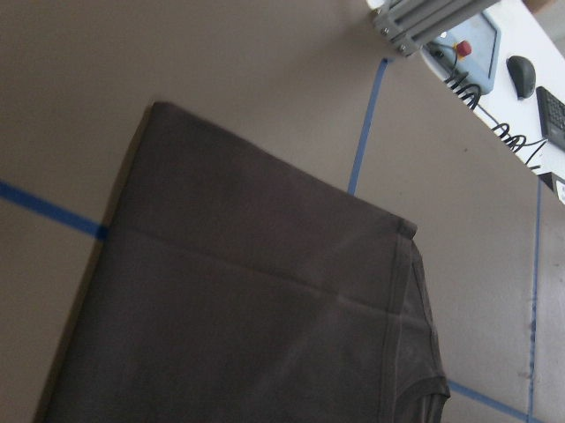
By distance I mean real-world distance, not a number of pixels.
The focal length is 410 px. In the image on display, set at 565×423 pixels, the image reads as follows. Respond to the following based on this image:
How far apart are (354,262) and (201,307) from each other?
6.73 inches

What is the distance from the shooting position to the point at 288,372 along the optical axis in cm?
34.6

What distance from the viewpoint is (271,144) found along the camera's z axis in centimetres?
38.2

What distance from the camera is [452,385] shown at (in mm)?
470

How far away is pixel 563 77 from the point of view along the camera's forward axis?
3.942ft

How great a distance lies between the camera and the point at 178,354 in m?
0.29

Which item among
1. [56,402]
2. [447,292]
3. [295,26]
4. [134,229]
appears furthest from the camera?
[447,292]

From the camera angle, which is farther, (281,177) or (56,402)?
(281,177)

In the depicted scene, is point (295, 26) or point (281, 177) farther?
point (295, 26)

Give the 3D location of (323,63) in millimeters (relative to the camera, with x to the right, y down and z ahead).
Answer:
(44, -164, 445)

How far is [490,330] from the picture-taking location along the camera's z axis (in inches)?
21.22

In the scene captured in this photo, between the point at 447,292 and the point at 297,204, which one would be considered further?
the point at 447,292

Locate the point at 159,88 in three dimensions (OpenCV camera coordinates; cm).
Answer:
(-9.8, -9.9, 32.5)

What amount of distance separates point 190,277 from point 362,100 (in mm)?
289

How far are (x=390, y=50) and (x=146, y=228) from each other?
0.39 meters

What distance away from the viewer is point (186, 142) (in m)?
0.33

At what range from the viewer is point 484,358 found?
0.52 m

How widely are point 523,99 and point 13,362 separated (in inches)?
43.82

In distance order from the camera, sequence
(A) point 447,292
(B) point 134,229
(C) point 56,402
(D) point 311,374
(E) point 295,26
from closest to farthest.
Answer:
(C) point 56,402 → (B) point 134,229 → (D) point 311,374 → (E) point 295,26 → (A) point 447,292

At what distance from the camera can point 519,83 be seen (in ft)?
3.21

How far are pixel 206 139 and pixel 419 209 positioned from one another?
283mm

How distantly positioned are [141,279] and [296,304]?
0.14 metres

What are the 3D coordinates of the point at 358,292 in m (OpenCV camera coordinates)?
(0.076, 0.078, 0.411)
